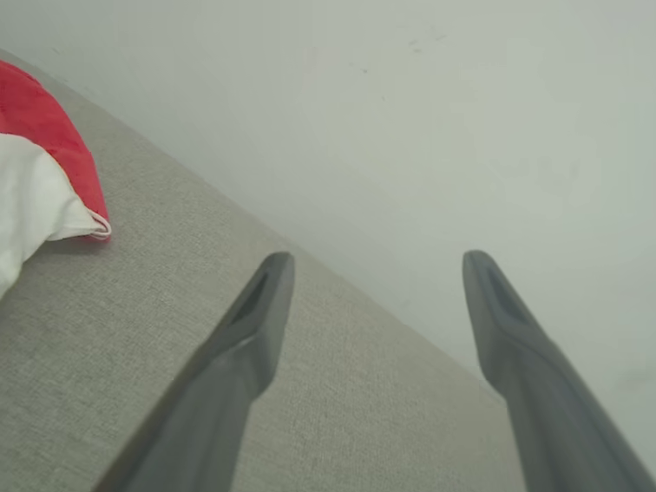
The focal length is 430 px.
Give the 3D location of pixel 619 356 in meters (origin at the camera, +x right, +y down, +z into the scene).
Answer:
(0.544, 0.210, 0.726)

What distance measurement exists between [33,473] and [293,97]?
1.700 feet

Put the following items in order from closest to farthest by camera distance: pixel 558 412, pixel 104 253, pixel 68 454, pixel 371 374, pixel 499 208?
pixel 558 412 < pixel 68 454 < pixel 104 253 < pixel 371 374 < pixel 499 208

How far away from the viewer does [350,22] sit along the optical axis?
21.84 inches

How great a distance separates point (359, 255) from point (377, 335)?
0.879ft

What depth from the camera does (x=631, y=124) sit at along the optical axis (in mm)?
556

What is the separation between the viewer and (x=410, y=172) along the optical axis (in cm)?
62.9

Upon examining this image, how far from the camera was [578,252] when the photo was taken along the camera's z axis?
0.650 meters

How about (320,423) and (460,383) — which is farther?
(460,383)

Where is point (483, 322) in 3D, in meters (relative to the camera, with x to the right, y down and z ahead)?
(0.031, 0.016, 0.083)

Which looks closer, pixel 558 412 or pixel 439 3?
pixel 558 412

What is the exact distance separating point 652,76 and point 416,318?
0.521 m

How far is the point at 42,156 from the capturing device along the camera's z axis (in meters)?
0.262

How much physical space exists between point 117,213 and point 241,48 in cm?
35.0

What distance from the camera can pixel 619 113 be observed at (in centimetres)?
55.3

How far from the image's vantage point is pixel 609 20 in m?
0.506

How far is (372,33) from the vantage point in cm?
55.6

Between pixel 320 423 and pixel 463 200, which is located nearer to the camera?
pixel 320 423

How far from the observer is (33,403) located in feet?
0.695

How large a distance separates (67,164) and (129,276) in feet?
0.284

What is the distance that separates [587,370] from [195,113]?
0.809 m

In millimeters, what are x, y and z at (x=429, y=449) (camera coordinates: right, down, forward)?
(86, 172, 353)

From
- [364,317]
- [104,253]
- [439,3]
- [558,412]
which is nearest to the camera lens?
[558,412]
